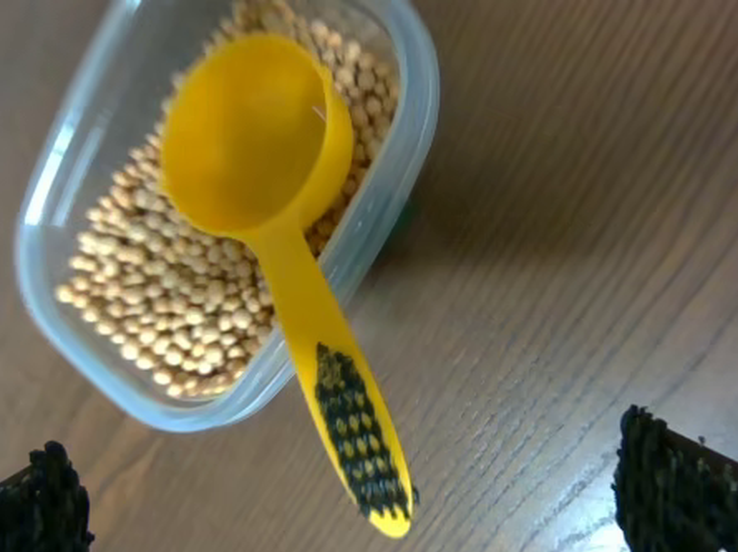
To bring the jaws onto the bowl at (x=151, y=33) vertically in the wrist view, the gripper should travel 77mm up.
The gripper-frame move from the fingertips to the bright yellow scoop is 26mm left, 46mm up and 121mm forward.
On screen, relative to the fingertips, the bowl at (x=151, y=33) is higher.
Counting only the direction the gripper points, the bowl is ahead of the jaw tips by 137mm.
